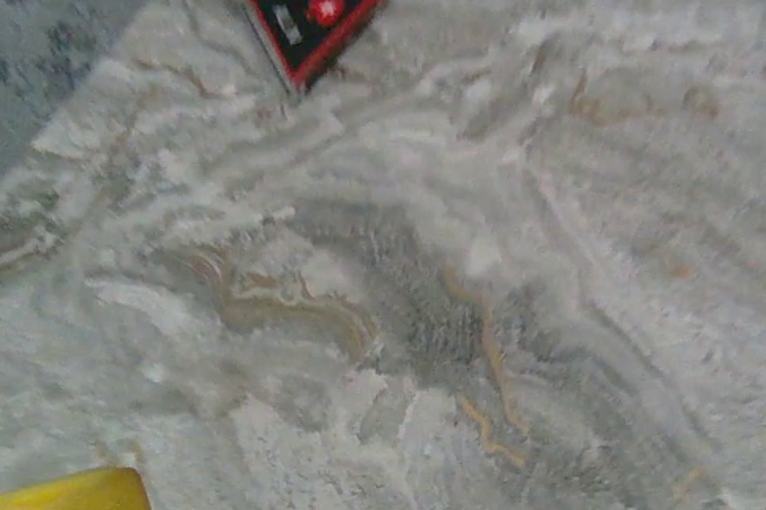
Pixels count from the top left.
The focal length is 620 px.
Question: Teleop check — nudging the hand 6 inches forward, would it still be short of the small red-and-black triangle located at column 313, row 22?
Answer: Yes

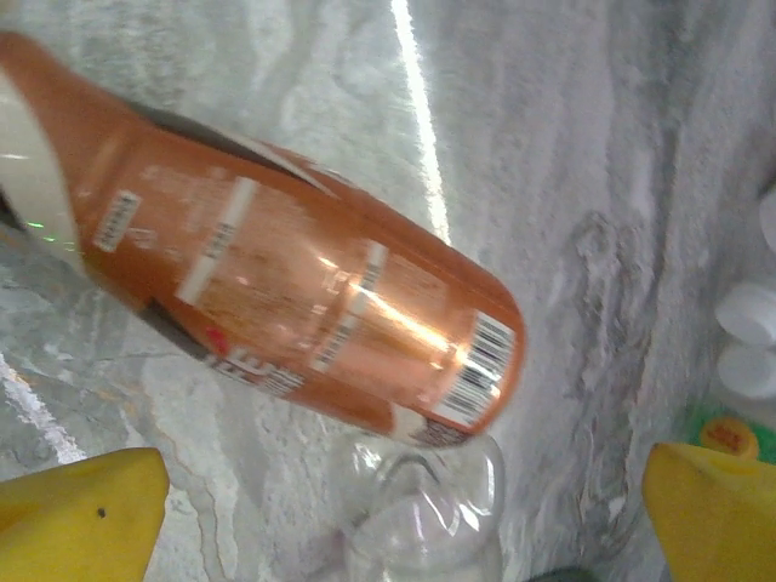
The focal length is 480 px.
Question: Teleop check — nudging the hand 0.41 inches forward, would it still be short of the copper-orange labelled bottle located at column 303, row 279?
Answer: Yes

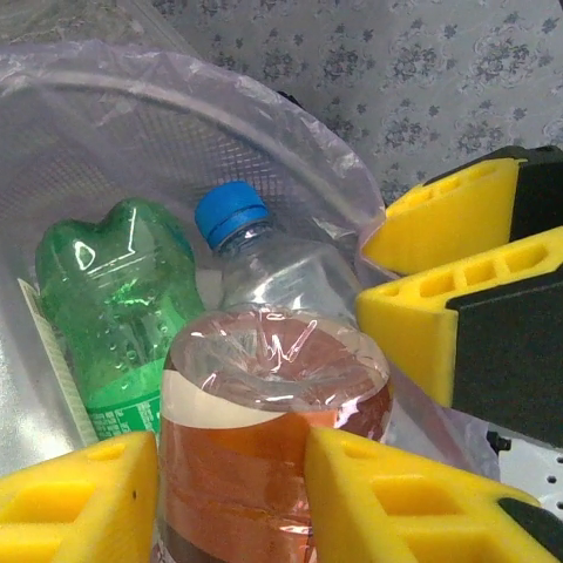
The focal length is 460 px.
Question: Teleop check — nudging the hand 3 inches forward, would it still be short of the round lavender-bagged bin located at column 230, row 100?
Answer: Yes

